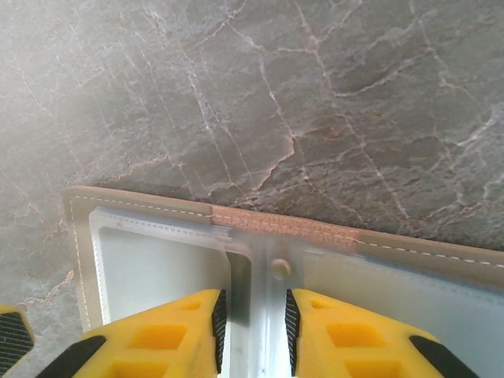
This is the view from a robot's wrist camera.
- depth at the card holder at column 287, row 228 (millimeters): 88
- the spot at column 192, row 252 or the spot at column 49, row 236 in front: spot at column 192, row 252
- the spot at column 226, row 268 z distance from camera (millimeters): 96
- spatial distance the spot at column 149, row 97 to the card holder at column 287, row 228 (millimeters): 58
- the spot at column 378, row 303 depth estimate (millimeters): 83
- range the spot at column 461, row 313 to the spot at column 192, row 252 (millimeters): 76
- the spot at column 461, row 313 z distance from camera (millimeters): 76
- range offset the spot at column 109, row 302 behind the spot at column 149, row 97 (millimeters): 29
